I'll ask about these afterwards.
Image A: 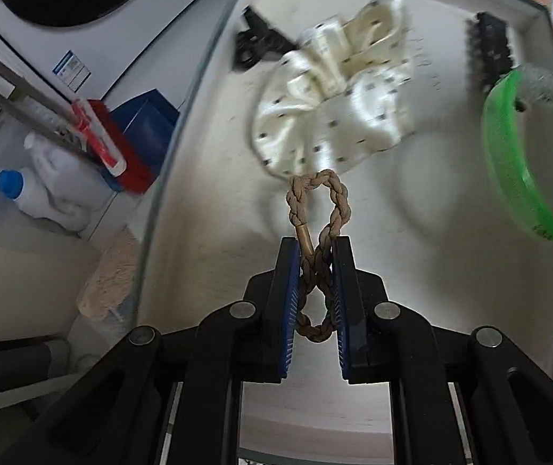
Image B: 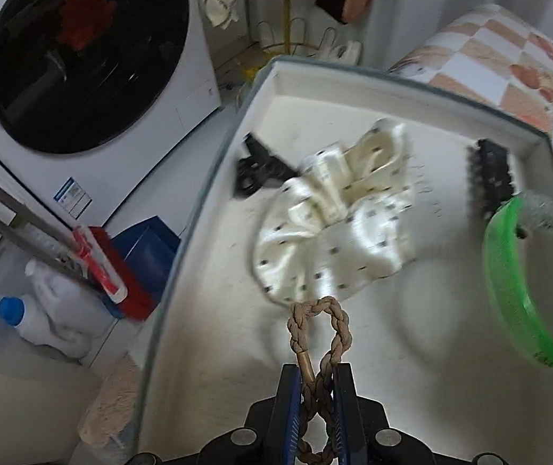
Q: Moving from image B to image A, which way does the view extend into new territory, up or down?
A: down
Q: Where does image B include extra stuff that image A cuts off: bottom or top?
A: top
